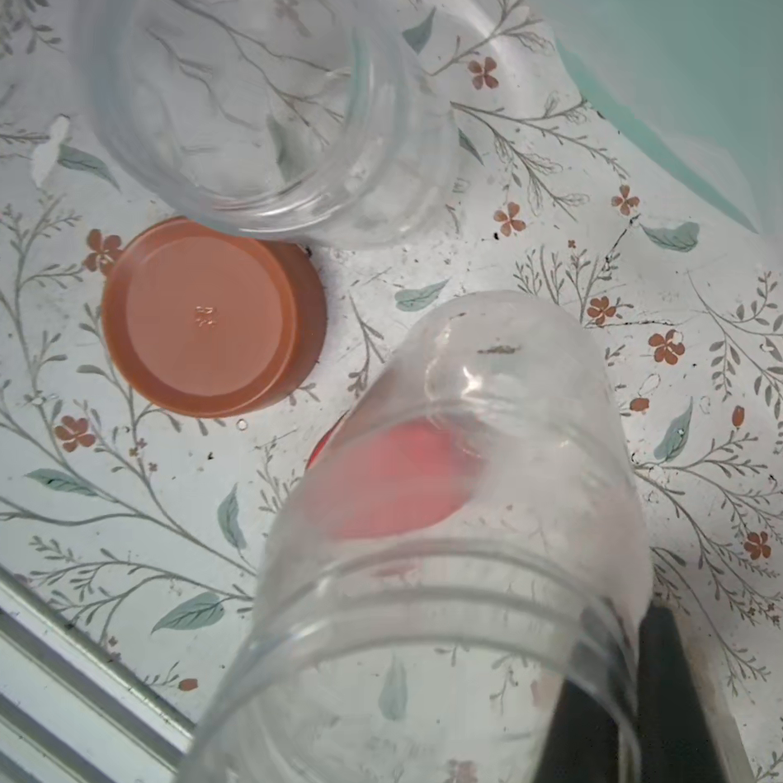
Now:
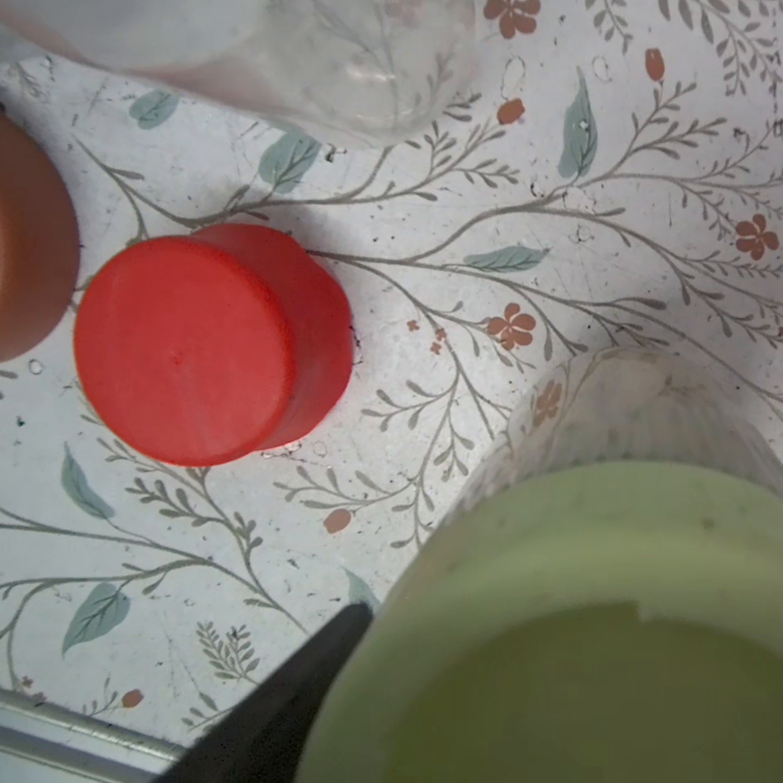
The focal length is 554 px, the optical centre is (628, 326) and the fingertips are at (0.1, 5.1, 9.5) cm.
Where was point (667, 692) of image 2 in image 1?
out of view
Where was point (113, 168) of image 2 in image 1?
[365, 323]
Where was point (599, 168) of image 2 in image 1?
[679, 462]
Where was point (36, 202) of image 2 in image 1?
[309, 331]
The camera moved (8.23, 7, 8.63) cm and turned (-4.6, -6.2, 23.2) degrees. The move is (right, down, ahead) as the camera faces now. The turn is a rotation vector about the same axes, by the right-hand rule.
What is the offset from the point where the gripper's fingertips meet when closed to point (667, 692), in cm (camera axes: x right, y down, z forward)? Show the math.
In image 1: out of view, so can't triangulate
Depth ≈ 7.4 cm
Right of the camera ≈ 0.5 cm
Down from the camera ≈ 4.6 cm
From the fingertips = (right, down, depth) − fingertips = (0.5, 4.6, 7.4) − (0.1, 5.1, 9.5) = (0.4, -0.5, -2.1) cm
Would the fingertips close on that exact spot? maybe
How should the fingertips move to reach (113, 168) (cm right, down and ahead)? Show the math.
In image 1: (365, 323)
Lens distortion: small
Without the rotation = (365, 323) rotated by (4.6, 6.2, -23.2) degrees = (445, 368)
Parallax in x = 445 − 113 = 332 px
Pixels from centre = 445 − 628 = -183 px
Depth = (focal length × move right − pixels from centre × move ahead) ÷ parallax = (554 × 8.23 − (-183) × 8.63) ÷ 332 = (4559.42 − (-1579.29)) ÷ 332 = 6138.71 ÷ 332 = 18.5 cm
Right of the camera ≈ -17.3 cm
Down from the camera ≈ -4.9 cm
From the fingertips = (right, down, depth) − fingertips = (-17.3, -4.9, 18.5) − (0.1, 5.1, 9.5) = (-17.4, -10.0, 9.0) cm
Would the fingertips close on that exact spot? no
